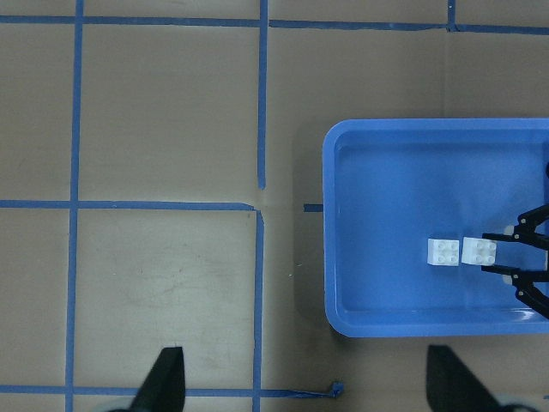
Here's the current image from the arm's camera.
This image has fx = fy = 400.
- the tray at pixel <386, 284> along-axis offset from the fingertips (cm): 34.7
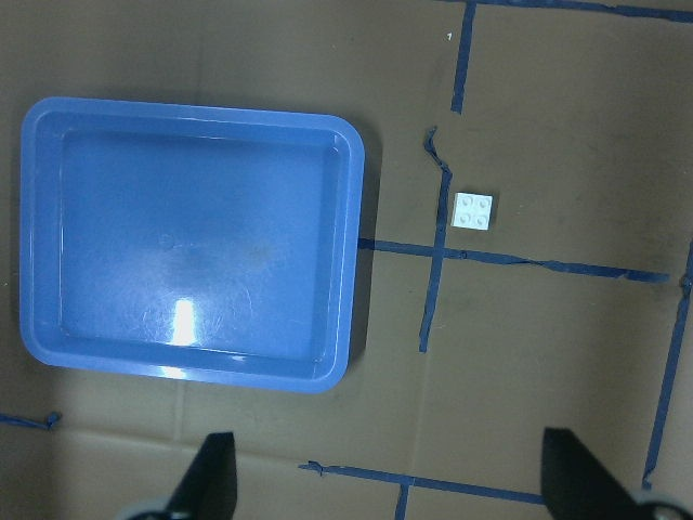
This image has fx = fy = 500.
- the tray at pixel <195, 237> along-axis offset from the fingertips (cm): 35.8
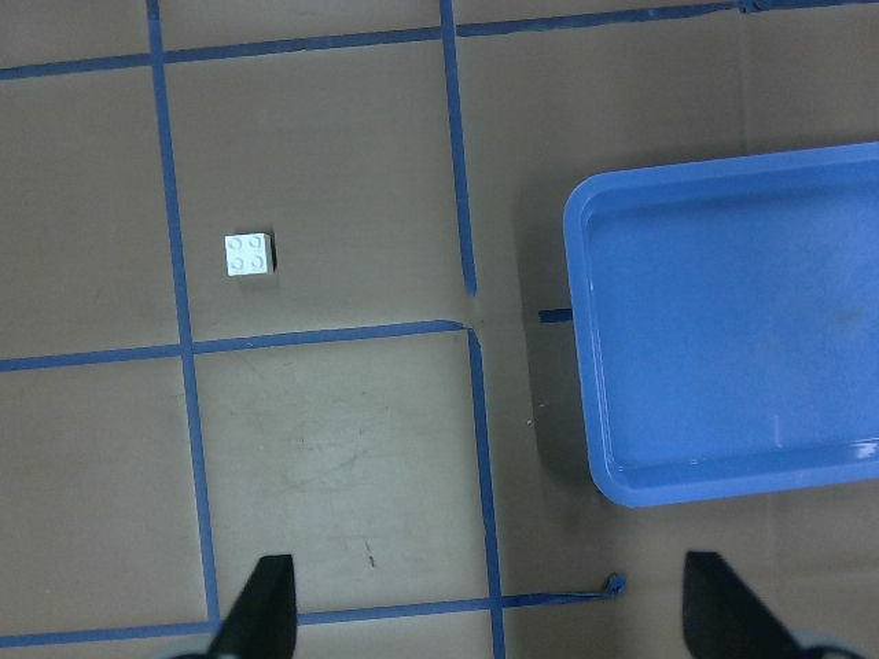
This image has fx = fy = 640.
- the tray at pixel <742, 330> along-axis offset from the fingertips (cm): 37.2
